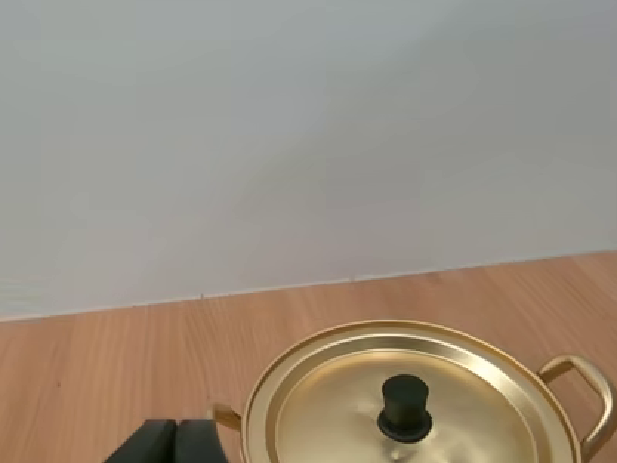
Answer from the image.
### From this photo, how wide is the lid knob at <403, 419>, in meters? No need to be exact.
0.02

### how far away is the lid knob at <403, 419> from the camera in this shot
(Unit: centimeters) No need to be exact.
29

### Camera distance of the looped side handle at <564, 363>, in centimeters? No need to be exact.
31

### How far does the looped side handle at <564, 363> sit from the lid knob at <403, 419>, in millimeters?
101

